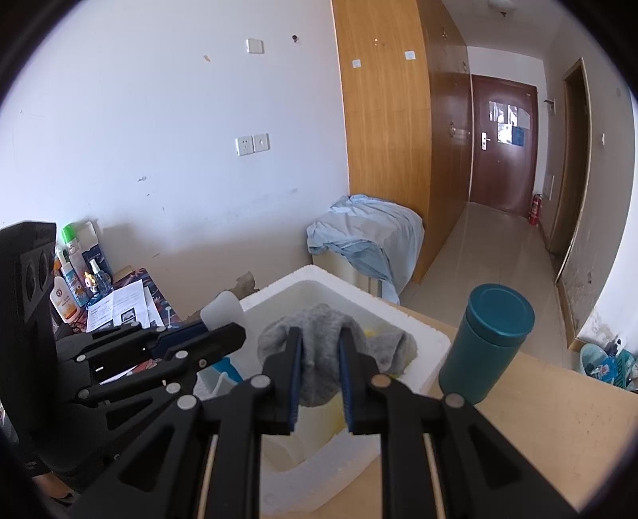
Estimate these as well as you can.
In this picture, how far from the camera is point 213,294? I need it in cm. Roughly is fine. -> 109 cm
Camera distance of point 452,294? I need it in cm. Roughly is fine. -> 155 cm
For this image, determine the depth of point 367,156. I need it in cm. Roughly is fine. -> 146 cm
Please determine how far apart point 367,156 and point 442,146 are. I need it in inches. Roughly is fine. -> 21 in
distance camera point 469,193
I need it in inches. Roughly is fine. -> 123 in
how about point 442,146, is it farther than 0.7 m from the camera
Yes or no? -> yes
